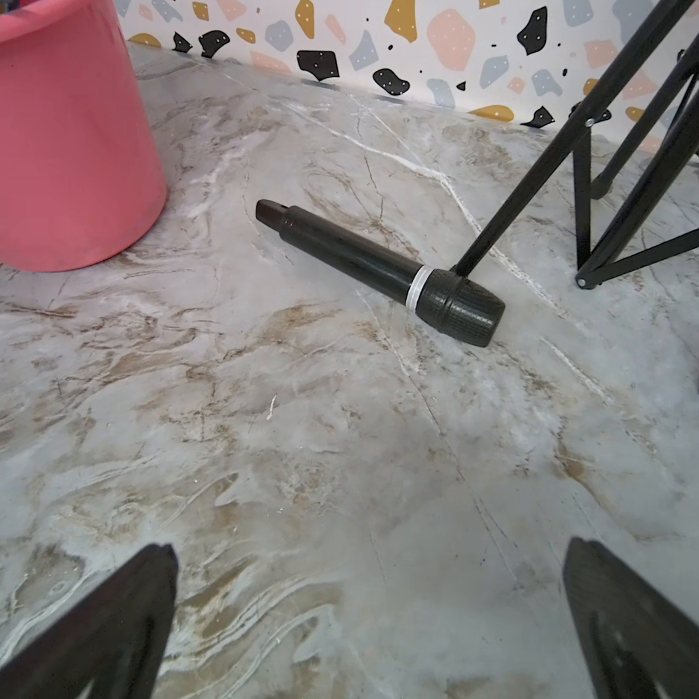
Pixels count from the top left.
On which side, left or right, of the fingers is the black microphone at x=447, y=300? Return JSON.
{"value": "right"}
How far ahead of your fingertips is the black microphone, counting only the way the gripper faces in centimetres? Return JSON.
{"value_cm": 22.1}
